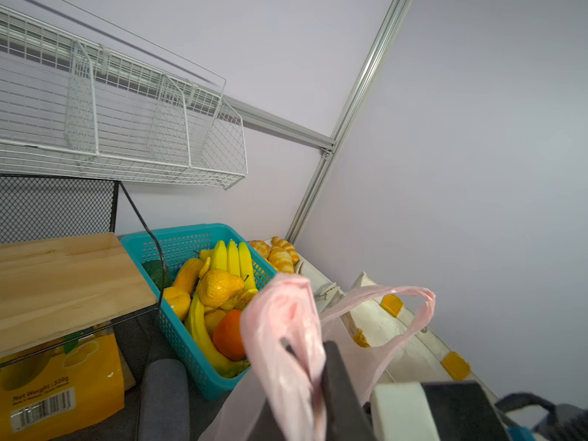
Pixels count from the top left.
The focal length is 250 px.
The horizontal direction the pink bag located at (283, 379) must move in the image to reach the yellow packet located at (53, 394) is left.
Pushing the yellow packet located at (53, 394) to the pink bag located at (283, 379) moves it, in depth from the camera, closer
